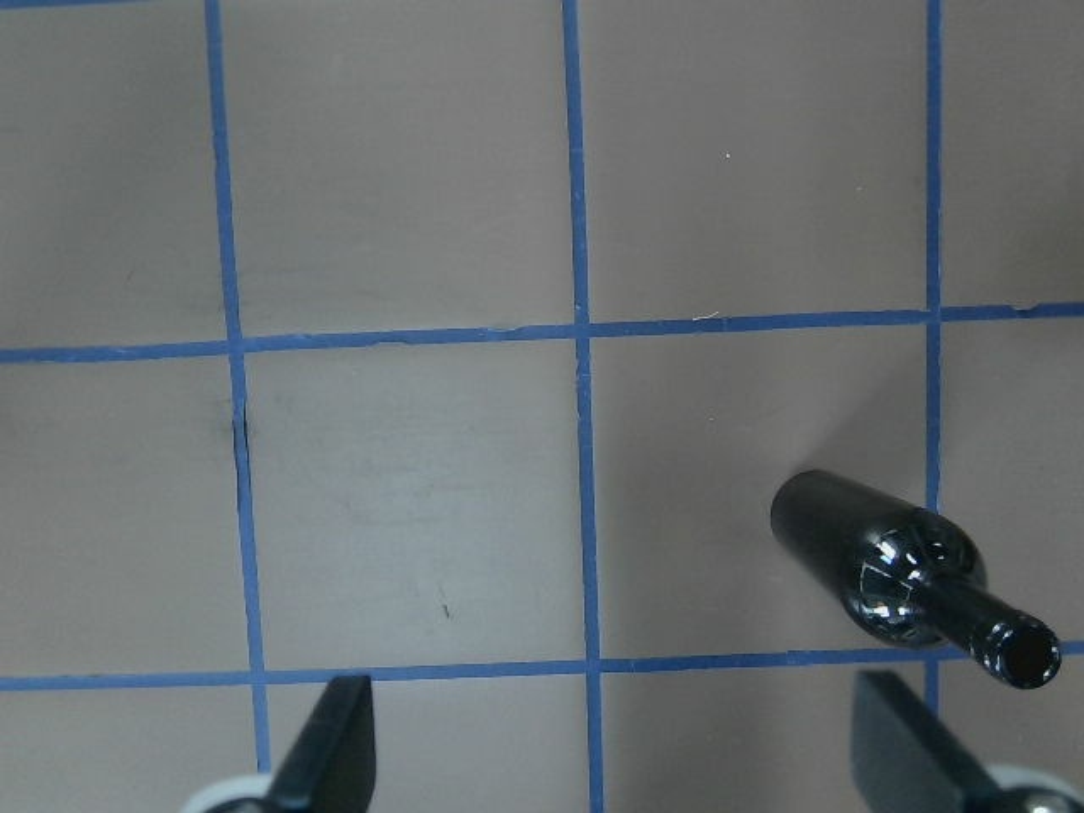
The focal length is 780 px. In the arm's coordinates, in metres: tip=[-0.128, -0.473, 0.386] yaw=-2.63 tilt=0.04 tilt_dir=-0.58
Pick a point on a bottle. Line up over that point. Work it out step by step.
Bottle: at (905, 571)
Going straight down, the gripper lands at: (576, 453)
Offset right in the image ~ 0.154 m
Offset up in the image ~ -0.037 m
Image right, in the arm's axes = (cos(yaw), sin(yaw)) = (cos(-2.63), sin(-2.63)) = (-0.872, -0.490)
Image up, in the arm's axes = (-sin(yaw), cos(yaw)) = (0.490, -0.872)
Move = offset right * image right + offset up * image up = 0.154 * (-0.872, -0.490) + (-0.037) * (0.490, -0.872) = (-0.152, -0.043) m
Target = tip + move = (-0.128, -0.473) + (-0.152, -0.043) = (-0.280, -0.516) m
Length of the move = sqrt((-0.152)**2 + (-0.043)**2) = 0.158 m
Lined up to begin with (within 0.02 m)? 0.158 >= 0.02, so no
